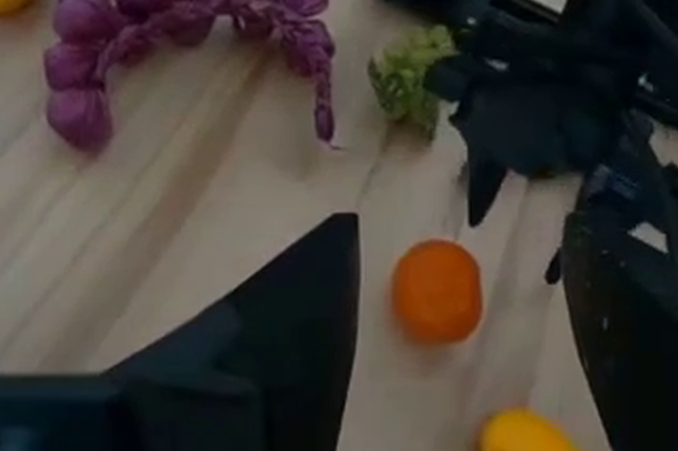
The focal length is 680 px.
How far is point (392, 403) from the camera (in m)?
0.491
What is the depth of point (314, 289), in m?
0.076
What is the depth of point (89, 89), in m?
0.518
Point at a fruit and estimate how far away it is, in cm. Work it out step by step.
Pixel: (434, 279)
Endpoints: (436, 241), (436, 342)
Size in the image = 342 - 241 = 101 px
True size ≈ 7.3 cm
Distance = focal length * true size / size in the image = 680 * 7.3 / 101 = 49.1 cm
